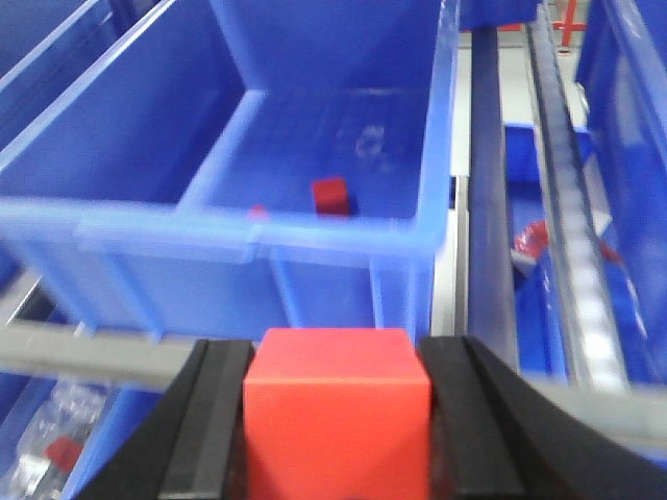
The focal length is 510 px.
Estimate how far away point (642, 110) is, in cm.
44.3
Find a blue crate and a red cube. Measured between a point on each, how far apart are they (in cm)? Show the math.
Blue crate: at (232, 103), depth ≈ 75.5 cm
Red cube: at (337, 400), depth ≈ 9.2 cm
Difference across the image ≈ 26.5 cm
Depth difference = 75.5 - 9.2 = 66.3 cm
Distance = √(difference across the image² + depth difference²) = √(26.5² + 66.3²) = 71.4 cm
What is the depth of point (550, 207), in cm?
55.9
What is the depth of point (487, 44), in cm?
78.0
